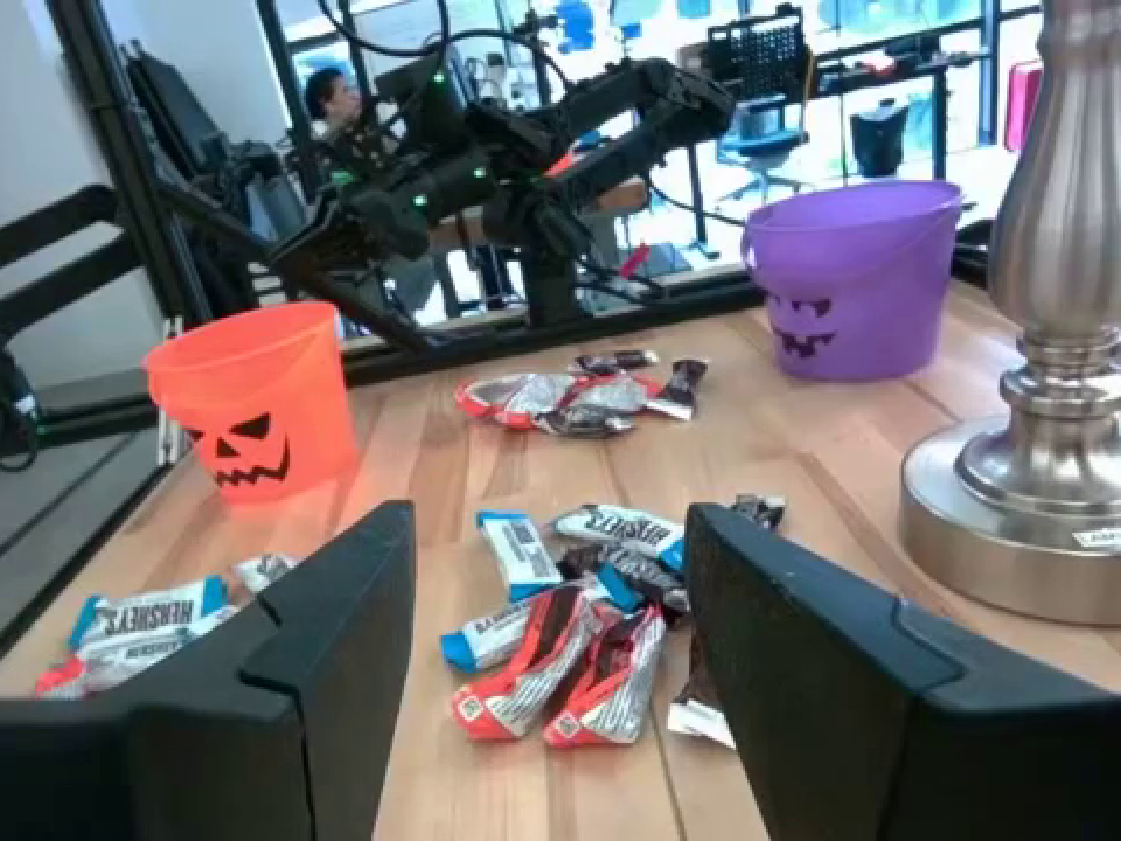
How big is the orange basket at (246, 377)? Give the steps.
Actual size ≈ 12.1 cm
Edge pixels: (177, 422), (345, 389)
Apparent size = √((345 − 177)² + (422 − 389)²) = 171 px
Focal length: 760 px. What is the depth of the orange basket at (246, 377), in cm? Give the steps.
Depth = focal length × actual size / apparent size = 760 × 12.1 / 171 = 53.8 cm
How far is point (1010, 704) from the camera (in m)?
0.057
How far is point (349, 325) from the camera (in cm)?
84.6
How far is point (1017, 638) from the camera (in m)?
0.299
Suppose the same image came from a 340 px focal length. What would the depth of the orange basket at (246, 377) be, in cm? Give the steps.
Depth = focal length × actual size / apparent size = 340 × 12.1 / 171 = 24.1 cm
